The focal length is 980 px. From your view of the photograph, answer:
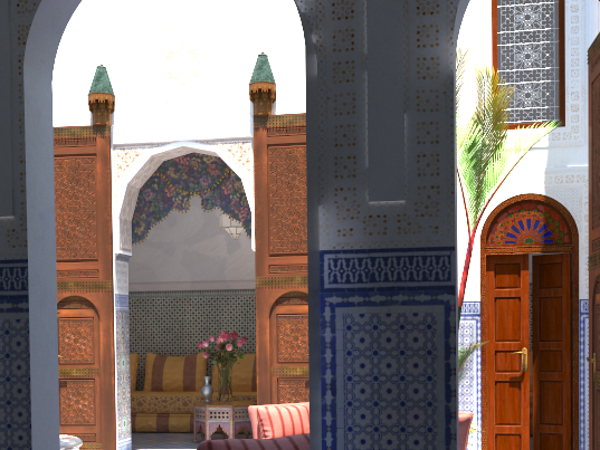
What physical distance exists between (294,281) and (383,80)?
470cm

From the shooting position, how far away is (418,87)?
2.25 metres

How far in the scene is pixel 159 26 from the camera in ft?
24.1

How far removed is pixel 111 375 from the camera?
7094 mm

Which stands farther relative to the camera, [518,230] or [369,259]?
[518,230]

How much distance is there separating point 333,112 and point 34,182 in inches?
27.9

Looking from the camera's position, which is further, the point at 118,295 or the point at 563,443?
the point at 118,295

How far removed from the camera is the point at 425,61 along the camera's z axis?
225 centimetres

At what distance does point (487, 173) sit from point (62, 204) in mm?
3145

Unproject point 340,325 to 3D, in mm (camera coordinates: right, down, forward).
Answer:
(92, 229, 2226)

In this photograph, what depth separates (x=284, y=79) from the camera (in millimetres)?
7131

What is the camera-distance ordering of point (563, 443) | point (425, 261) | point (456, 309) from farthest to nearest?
1. point (563, 443)
2. point (425, 261)
3. point (456, 309)

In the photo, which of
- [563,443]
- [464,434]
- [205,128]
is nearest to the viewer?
[464,434]

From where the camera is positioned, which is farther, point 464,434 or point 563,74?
point 563,74

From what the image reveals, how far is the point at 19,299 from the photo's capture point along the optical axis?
2384mm

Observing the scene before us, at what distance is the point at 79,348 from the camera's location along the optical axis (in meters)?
7.15

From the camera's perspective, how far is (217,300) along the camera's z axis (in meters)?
9.45

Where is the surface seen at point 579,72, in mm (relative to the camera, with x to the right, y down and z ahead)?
(1854, -999, 6745)

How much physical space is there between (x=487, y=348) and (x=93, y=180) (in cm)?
309

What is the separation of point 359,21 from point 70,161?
17.5ft

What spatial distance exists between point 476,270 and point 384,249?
463cm

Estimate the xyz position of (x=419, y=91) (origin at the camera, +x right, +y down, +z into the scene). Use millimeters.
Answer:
(266, -293, 2248)

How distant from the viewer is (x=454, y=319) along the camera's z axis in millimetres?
2180
